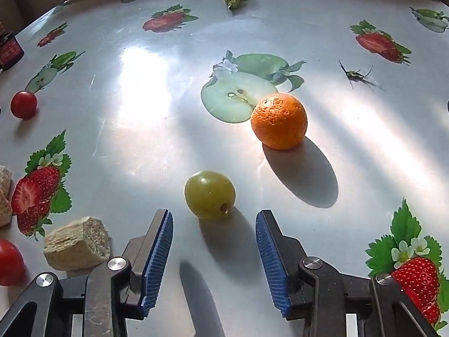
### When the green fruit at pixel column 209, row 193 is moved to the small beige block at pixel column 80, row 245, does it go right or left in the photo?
left

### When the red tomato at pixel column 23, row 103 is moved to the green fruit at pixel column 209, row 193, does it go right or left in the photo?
right

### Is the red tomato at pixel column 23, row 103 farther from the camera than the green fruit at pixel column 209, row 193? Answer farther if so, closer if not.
farther

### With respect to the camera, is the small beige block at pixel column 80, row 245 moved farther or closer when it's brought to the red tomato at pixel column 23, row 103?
farther

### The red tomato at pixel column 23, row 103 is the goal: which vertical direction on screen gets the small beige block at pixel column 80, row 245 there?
up

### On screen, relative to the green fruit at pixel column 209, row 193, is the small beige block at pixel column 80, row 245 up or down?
down

